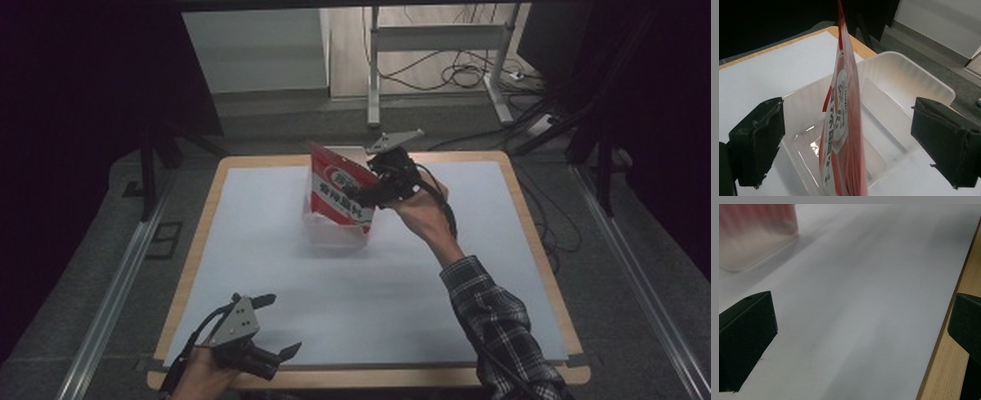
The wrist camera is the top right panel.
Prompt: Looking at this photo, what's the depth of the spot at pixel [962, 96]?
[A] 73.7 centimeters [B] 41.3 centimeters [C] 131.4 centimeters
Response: [C] 131.4 centimeters

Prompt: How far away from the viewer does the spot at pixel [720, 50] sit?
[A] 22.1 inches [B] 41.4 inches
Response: [B] 41.4 inches

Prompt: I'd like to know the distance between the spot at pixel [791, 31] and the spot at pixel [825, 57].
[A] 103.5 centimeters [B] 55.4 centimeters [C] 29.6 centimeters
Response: [A] 103.5 centimeters

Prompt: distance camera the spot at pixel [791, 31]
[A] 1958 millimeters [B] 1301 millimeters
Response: [B] 1301 millimeters

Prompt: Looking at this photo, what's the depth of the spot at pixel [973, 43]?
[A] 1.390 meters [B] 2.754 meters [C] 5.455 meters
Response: [A] 1.390 meters

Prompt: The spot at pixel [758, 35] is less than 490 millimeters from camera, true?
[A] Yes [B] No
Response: [B] No

